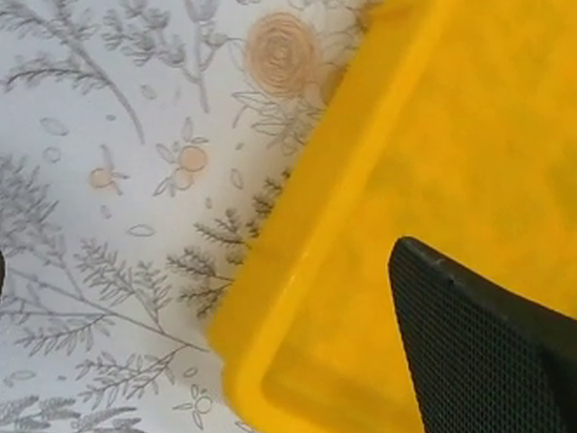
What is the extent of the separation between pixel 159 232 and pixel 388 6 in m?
0.152

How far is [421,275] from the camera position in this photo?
0.134m

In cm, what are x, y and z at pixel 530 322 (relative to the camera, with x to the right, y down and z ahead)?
(3.4, 1.5, 10.2)

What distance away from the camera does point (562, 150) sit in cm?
41.8

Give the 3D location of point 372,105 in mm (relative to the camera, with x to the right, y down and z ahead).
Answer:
(33, -45, 278)

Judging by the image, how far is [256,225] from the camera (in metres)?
0.320

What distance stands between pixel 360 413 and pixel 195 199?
0.145 m

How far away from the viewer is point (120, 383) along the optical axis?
0.295 m

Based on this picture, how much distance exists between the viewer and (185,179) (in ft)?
0.979

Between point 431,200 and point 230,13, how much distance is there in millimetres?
149

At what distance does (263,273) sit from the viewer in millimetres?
284

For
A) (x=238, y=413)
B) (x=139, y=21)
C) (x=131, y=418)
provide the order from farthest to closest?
(x=131, y=418) > (x=139, y=21) > (x=238, y=413)

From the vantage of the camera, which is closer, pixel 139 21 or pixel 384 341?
pixel 139 21

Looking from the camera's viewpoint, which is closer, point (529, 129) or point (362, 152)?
point (362, 152)

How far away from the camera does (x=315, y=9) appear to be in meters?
0.322

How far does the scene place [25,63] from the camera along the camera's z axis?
256 mm

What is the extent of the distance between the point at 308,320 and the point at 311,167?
0.268ft

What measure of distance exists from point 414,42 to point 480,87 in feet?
0.381

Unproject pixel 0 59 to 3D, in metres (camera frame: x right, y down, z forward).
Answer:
(-0.112, -0.061, 0.251)

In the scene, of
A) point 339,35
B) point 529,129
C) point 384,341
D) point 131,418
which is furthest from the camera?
point 529,129

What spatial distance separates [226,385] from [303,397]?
0.291 feet

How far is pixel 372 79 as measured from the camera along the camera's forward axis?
29.4cm

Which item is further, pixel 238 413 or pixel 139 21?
pixel 139 21
